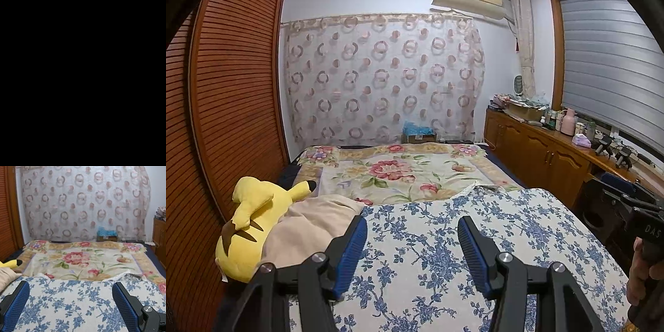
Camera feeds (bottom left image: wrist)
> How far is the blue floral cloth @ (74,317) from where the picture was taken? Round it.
29 centimetres
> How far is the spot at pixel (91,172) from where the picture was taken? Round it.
179 centimetres
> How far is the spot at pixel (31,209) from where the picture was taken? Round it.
212 centimetres
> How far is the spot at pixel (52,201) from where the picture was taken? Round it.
203 centimetres
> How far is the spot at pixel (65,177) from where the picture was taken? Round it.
186 centimetres
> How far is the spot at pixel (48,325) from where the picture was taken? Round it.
26 centimetres
